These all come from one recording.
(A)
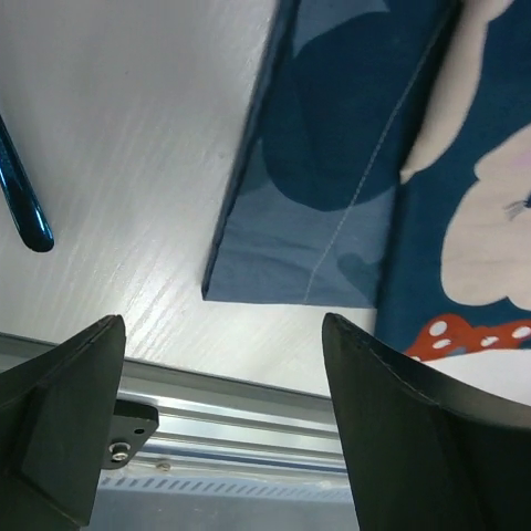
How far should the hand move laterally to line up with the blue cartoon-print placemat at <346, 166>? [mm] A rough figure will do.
Around 46 millimetres to the right.
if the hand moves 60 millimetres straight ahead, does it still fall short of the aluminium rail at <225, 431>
no
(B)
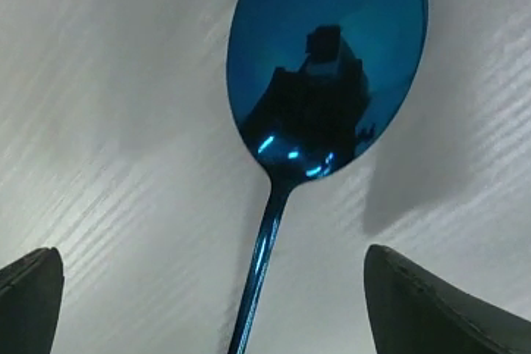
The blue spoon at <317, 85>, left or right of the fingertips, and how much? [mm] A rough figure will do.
23 millimetres to the right to line up with the blue spoon at <317, 85>.
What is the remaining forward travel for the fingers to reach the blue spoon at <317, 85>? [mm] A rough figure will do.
Around 15 millimetres forward.
